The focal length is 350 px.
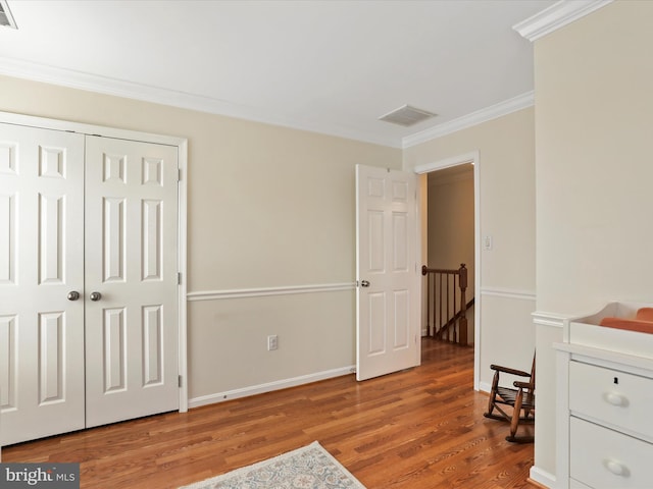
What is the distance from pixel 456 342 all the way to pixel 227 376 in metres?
3.37

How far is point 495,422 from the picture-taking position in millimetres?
2613

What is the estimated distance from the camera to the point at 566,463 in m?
1.53

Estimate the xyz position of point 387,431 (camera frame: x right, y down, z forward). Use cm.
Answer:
(44, 135, 249)

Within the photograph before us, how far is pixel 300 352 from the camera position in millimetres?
3365

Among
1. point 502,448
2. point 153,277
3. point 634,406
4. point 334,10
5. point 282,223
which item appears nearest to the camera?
point 634,406

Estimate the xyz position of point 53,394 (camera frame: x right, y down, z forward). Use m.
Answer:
(-1.88, 1.04, 2.38)

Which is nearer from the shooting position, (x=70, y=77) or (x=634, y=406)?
(x=634, y=406)

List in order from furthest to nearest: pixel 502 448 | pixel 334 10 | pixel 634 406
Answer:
pixel 502 448
pixel 334 10
pixel 634 406

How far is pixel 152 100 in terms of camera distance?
107 inches

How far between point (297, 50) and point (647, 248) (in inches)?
84.1

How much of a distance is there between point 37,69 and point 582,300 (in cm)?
361

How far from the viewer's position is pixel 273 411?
2.83 m

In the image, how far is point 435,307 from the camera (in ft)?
17.9

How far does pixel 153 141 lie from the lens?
8.89ft

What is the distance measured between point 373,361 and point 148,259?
7.64 feet

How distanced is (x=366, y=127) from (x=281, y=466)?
3.04 meters

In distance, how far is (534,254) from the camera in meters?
2.86

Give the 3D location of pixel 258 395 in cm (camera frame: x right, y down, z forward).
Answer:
(-61, 137, 312)

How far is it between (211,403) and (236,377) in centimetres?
28

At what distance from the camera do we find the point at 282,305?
10.8 ft

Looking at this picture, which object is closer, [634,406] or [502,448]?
[634,406]

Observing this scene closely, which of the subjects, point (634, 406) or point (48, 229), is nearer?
point (634, 406)
